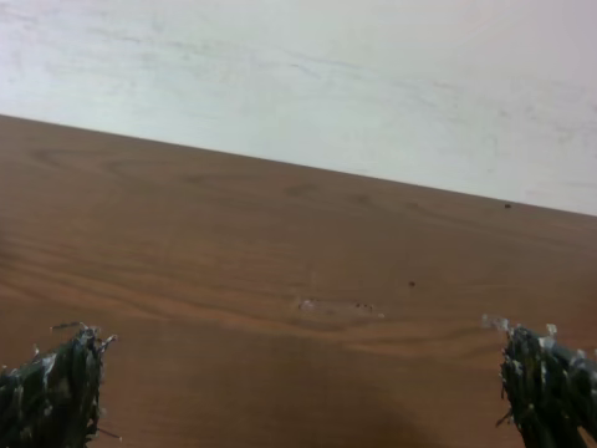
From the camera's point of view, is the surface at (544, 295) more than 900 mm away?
Nope.

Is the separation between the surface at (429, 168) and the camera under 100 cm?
Yep.

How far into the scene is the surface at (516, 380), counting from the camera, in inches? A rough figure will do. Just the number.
3

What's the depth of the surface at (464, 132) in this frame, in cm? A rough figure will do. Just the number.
57

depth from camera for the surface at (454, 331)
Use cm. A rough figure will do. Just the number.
36

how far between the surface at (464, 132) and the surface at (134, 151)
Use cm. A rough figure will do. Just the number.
46

